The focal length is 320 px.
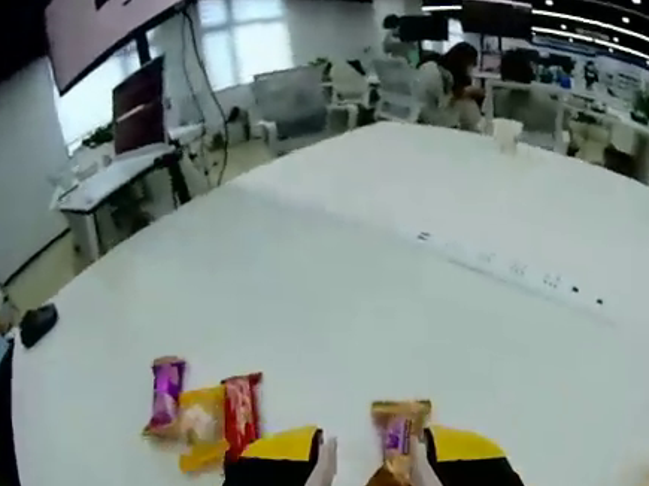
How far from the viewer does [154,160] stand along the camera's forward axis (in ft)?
2.071

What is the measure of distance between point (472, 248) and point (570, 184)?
1.175ft

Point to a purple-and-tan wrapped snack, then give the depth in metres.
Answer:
(394, 450), 0.156 metres

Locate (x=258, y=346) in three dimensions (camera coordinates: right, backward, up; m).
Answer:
(-0.063, -0.278, -0.094)

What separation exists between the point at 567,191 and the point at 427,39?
3.473 metres

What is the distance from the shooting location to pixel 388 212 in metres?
0.455

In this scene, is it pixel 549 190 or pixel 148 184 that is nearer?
pixel 549 190

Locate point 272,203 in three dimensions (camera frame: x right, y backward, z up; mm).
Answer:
(-92, -546, 70)

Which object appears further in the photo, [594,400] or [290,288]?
[290,288]

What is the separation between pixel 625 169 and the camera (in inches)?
76.00

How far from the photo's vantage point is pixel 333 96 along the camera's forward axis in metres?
3.203

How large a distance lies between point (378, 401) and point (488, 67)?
2926mm

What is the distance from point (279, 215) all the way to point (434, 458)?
0.453 meters

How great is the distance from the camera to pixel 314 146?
2.723ft

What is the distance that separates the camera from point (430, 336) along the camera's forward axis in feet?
0.837

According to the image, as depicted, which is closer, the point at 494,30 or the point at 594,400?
the point at 594,400

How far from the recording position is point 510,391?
191 mm

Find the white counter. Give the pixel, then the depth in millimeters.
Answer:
[384,286], 321 millimeters

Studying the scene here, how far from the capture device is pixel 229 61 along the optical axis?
4211mm
